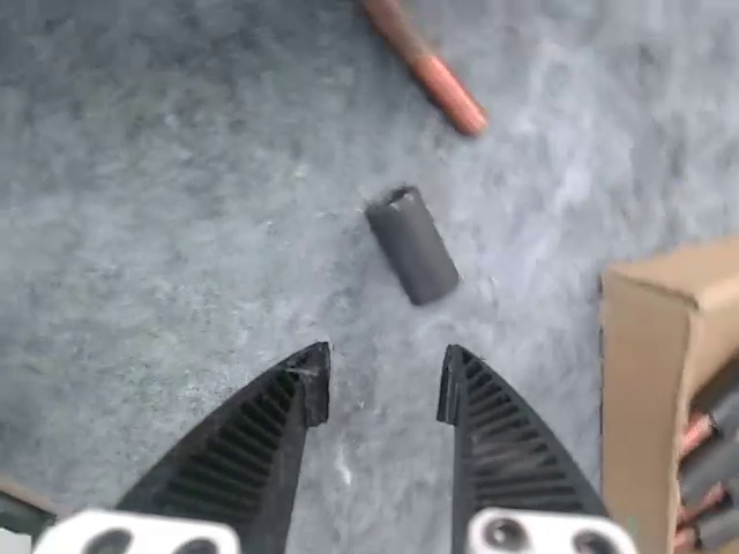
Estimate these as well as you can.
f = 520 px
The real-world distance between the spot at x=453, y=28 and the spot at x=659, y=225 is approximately 11.0 centimetres.
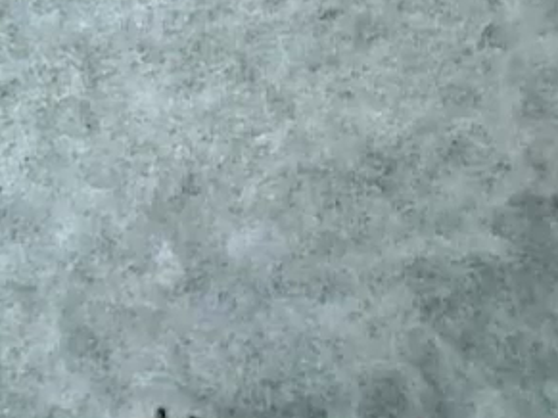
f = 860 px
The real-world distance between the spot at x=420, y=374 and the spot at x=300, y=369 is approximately 2.4 centimetres.
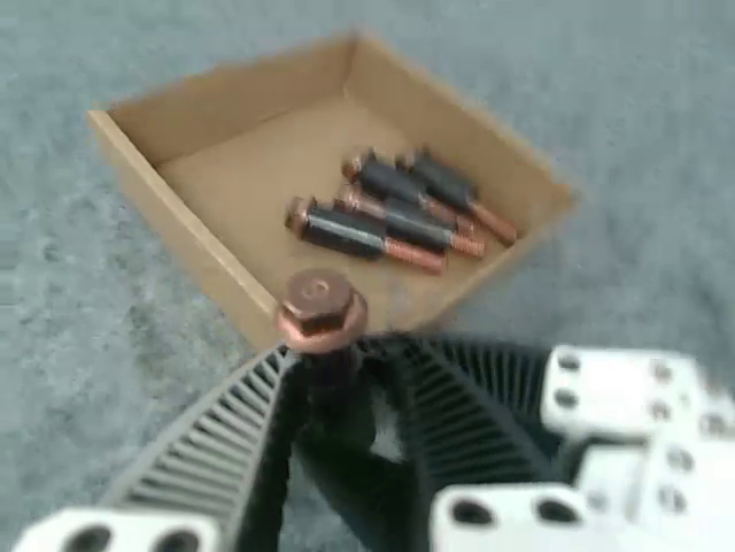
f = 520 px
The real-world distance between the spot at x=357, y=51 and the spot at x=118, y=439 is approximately 23.7 centimetres.
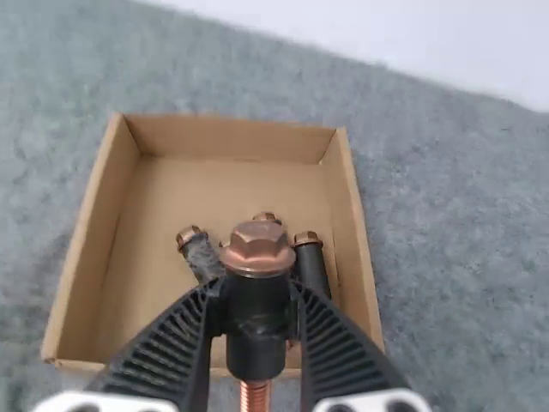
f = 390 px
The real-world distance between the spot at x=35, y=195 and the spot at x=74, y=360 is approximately 12.8 centimetres.
